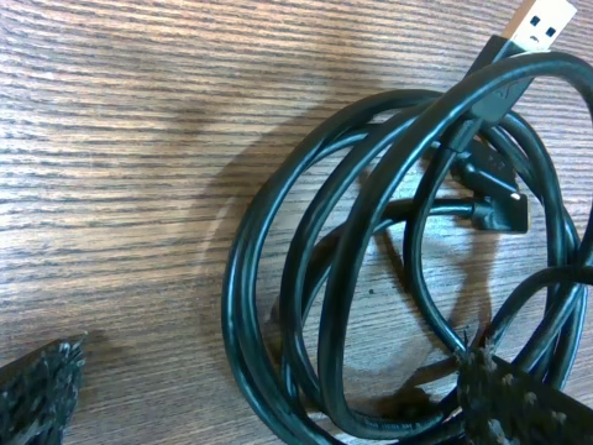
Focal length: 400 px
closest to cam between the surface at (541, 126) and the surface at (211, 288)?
The surface at (211, 288) is the nearer one.

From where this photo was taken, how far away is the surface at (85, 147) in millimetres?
I'd estimate 91 millimetres.

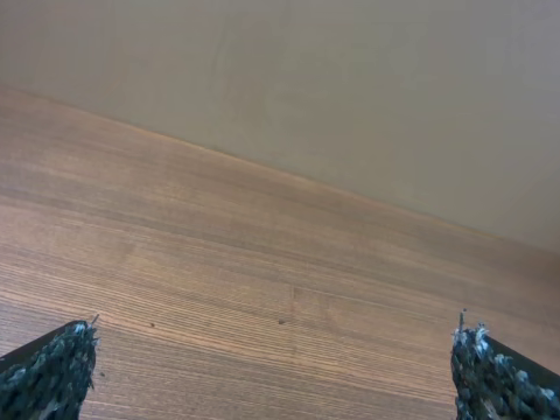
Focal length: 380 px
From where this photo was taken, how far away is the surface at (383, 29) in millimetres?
I'd estimate 528 millimetres.

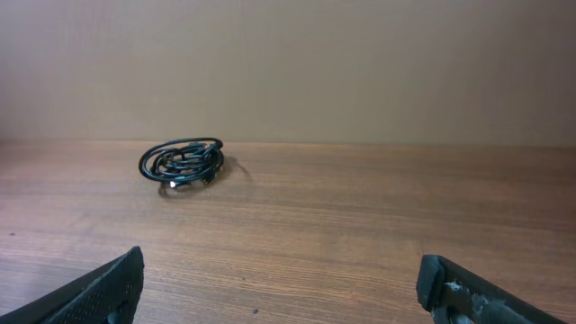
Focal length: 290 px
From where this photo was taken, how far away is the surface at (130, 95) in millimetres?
I'd estimate 668 millimetres.

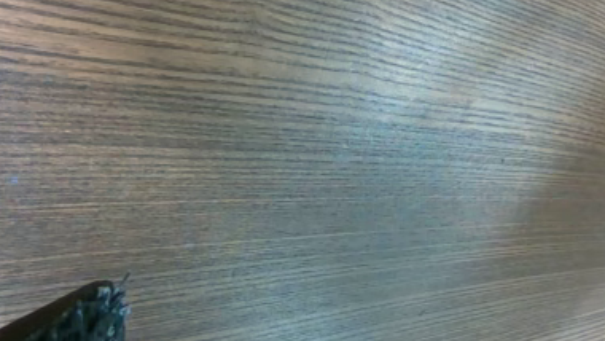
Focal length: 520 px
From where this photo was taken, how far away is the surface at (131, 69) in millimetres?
I'd estimate 143 millimetres.

